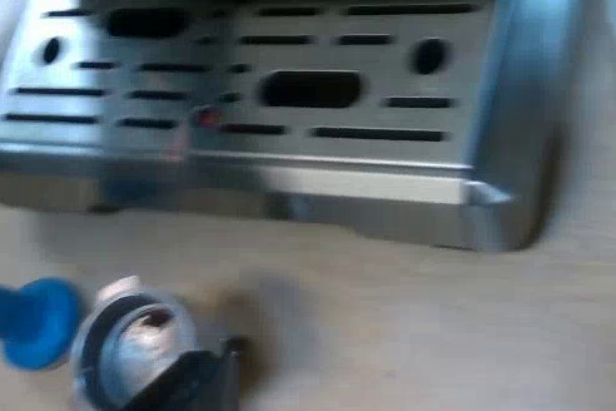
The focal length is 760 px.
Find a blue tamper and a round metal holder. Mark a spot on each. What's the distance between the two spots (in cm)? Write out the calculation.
Blue tamper: at (36, 322), depth ≈ 41.8 cm
Round metal holder: at (130, 341), depth ≈ 35.5 cm
Offset in the image plane ≈ 7.3 cm
Depth offset = 41.8 - 35.5 = 6.3 cm
Straight-line distance = √(offset in the image plane² + depth offset²) = √(7.3² + 6.3²) = 9.6 cm
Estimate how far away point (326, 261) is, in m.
0.393
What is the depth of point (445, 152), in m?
0.328
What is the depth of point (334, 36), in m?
0.368
